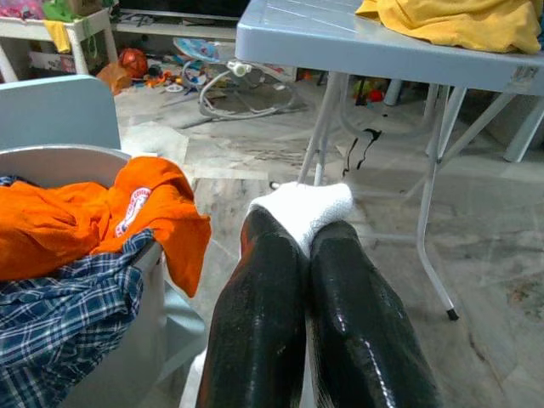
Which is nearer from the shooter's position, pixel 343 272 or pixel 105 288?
pixel 343 272

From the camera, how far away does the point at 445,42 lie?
45.5 cm

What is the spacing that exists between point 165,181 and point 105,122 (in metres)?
0.261

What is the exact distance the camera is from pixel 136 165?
43.9 cm

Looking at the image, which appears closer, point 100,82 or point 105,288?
point 105,288

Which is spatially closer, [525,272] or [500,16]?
[500,16]

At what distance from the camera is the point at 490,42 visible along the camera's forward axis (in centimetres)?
44.8

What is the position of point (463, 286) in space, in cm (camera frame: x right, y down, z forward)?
(60.4, 27.4, 110.7)

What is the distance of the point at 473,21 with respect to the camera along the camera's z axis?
0.456 m

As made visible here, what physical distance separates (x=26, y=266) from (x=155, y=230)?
4.54 inches

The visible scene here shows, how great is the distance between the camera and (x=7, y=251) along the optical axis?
0.295m

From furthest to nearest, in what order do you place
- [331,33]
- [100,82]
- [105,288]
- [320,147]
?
1. [320,147]
2. [100,82]
3. [331,33]
4. [105,288]

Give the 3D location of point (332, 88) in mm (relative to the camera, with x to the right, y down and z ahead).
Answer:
(129, -256, 783)

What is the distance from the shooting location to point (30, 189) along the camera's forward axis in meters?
0.427

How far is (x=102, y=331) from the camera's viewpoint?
0.921ft

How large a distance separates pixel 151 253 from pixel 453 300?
102.1cm

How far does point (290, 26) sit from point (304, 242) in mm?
417

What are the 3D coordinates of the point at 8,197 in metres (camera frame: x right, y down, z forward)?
(-0.311, -0.005, 0.399)

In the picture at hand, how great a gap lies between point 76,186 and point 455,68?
53.3 cm

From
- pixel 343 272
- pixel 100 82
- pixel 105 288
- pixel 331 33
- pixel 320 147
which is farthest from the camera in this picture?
pixel 320 147

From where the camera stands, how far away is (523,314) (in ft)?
3.429

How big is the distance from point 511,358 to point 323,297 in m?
1.146

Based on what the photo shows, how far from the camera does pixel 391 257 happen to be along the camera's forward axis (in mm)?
1179
